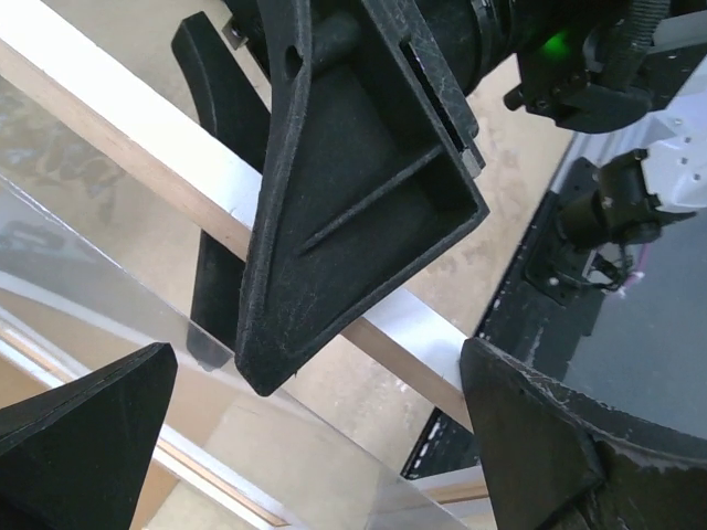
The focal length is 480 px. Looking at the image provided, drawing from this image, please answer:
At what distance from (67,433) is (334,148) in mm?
87

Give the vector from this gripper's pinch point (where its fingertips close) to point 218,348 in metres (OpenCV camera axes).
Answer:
(-0.033, 0.001, 0.007)

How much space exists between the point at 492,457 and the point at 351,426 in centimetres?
35.5

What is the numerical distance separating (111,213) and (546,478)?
434 millimetres

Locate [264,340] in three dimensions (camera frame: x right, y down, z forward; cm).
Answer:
(-2.1, 1.8, 11.3)

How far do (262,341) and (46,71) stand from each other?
0.333 ft

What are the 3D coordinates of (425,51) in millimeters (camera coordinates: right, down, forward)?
(20, -61, 136)

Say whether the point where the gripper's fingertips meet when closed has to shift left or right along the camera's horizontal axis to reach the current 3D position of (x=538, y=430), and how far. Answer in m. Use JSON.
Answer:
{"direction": "right", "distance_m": 0.048}

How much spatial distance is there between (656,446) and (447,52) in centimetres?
13.3

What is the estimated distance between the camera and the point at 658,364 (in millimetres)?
587

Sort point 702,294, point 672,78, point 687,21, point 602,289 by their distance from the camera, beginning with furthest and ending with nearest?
point 702,294 > point 602,289 > point 672,78 > point 687,21

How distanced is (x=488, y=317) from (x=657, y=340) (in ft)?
0.790

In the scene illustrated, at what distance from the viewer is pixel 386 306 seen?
147mm

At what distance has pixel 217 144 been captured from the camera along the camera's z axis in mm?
146

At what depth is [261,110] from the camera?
17.6 centimetres

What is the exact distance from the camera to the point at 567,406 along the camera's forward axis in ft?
0.298

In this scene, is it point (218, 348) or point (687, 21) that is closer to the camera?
point (218, 348)

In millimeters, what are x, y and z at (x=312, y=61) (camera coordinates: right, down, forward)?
(-10, -49, 114)

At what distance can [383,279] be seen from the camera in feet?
0.421

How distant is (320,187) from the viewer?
0.122 metres

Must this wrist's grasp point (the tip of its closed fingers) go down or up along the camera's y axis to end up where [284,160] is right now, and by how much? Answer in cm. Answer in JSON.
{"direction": "up", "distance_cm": 5.1}

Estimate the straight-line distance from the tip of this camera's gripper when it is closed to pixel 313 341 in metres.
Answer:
0.029

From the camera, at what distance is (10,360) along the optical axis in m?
0.375

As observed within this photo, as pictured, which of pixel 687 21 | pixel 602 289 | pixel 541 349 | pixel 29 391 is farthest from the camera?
pixel 602 289

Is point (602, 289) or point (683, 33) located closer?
point (683, 33)

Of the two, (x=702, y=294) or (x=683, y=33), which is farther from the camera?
(x=702, y=294)

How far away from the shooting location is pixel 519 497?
0.102 metres
